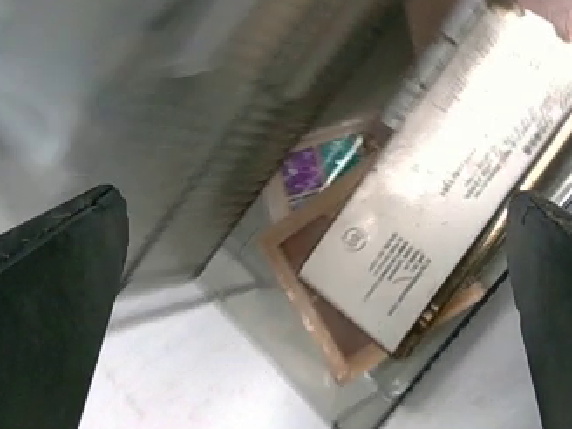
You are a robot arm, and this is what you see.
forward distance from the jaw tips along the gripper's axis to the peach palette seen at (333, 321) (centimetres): 2.6
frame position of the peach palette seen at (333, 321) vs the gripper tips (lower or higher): lower
